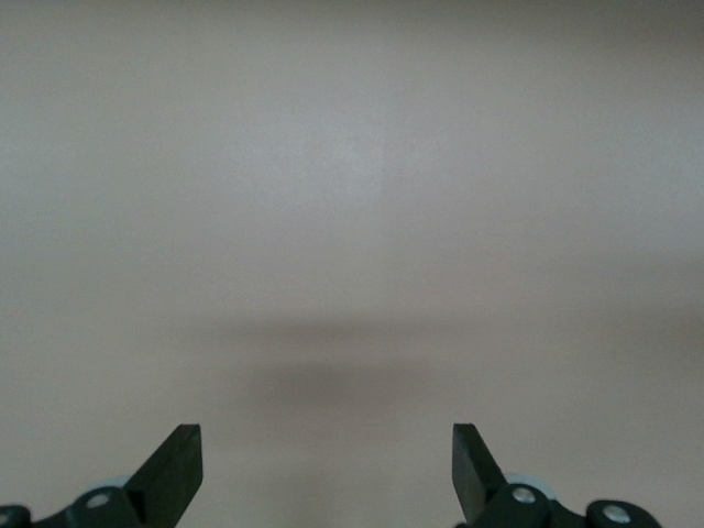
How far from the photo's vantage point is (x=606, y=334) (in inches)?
24.51

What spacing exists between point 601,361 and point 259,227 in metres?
0.54

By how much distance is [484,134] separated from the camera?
1.907ft

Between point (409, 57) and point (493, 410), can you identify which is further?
point (493, 410)

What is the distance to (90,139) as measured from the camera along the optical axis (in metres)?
0.56

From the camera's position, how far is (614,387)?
0.63 metres

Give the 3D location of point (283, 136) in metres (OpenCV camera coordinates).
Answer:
(-0.097, -0.177, 0.573)

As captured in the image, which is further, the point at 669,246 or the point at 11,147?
the point at 669,246

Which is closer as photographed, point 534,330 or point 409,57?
point 409,57

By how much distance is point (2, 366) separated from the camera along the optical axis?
1.962 ft

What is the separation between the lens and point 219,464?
627 mm

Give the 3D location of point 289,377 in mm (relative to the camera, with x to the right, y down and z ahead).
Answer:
(-95, 157, 614)

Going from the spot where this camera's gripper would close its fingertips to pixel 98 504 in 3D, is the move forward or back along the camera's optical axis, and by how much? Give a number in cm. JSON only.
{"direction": "back", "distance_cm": 6.2}

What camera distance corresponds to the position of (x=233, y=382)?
61.2 cm

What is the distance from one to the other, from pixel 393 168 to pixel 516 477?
0.50 metres

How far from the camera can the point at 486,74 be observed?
571mm

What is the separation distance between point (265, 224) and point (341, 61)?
0.790 feet

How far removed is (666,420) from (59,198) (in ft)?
3.07

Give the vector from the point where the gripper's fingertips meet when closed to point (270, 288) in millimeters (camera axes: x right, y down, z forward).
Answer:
(-109, -34, 434)

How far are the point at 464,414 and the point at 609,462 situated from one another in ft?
0.80

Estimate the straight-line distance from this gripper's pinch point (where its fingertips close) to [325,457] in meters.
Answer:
0.52

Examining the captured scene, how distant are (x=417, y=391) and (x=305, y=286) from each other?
22.4 centimetres

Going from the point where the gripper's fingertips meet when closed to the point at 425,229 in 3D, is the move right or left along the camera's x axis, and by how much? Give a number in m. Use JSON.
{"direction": "right", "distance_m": 0.107}

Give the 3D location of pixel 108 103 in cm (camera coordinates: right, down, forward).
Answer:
(-32.8, -21.9, 56.0)

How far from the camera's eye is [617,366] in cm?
62.9
